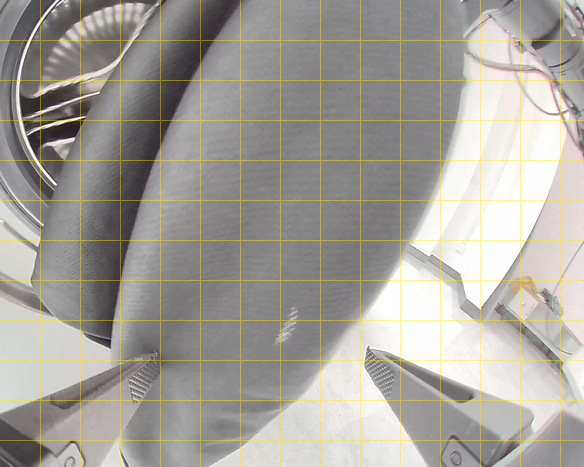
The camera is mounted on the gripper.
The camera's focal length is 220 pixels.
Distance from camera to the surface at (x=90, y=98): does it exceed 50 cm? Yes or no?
no
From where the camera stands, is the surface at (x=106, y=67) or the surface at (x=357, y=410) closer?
the surface at (x=106, y=67)
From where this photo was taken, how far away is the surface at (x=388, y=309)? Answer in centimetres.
98.3 cm
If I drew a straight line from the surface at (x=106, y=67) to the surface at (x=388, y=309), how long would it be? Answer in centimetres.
124.8 cm
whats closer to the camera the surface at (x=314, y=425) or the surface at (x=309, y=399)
the surface at (x=314, y=425)
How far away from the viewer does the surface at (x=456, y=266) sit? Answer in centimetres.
214.2 cm
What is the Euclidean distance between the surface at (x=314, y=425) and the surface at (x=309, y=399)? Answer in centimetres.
6.2 cm
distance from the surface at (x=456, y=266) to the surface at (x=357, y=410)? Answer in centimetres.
238.2 cm
